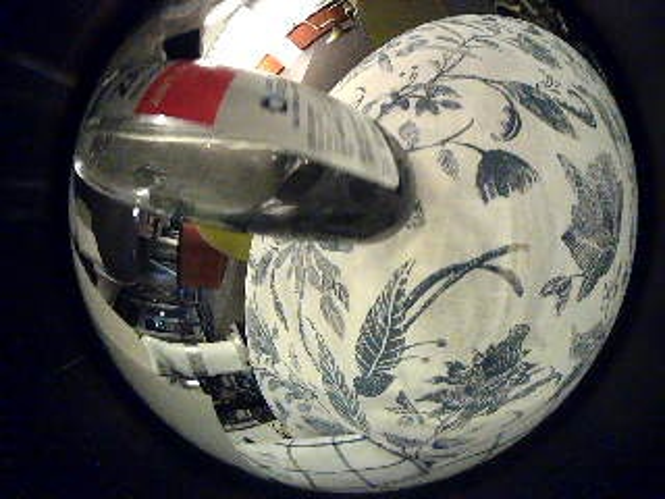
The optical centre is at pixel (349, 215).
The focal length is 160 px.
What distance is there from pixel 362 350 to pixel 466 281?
7.8 cm

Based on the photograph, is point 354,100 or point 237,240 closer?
point 354,100

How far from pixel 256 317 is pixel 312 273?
125mm

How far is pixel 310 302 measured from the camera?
0.112 m

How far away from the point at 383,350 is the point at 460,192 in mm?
104

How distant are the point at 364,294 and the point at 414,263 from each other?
3.7cm

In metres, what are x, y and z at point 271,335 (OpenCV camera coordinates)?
(-0.091, 0.140, 0.129)

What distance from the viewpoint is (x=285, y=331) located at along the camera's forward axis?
0.119 m

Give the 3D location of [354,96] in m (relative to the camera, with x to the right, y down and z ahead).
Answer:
(0.001, -0.113, 0.138)

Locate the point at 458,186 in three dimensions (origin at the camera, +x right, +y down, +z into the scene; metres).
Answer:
(0.057, -0.012, 0.076)

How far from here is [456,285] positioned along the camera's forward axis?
6.6 cm

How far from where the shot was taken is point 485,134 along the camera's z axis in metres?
0.070

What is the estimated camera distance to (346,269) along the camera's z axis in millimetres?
102

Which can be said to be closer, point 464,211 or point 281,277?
point 464,211

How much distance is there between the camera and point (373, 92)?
0.126m

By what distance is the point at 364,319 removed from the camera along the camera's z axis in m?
0.086

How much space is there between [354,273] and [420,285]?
42mm

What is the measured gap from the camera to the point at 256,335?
0.143 meters

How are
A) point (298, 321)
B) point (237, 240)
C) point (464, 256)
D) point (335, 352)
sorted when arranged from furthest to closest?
point (237, 240) → point (298, 321) → point (335, 352) → point (464, 256)

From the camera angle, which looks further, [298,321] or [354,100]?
[354,100]

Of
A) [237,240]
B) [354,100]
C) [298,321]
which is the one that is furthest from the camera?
[237,240]

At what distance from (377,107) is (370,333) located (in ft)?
0.554

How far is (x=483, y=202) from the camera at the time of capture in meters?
0.067
